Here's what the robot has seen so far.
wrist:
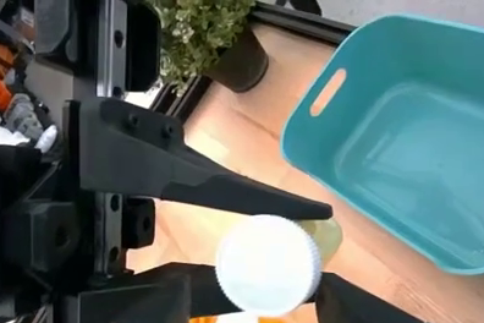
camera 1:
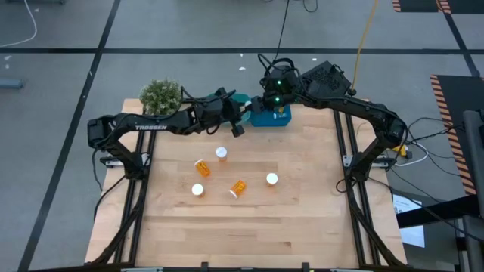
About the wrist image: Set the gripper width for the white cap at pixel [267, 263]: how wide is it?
I'd estimate 0.025 m.

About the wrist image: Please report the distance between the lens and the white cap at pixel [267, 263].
Its depth is about 0.098 m.

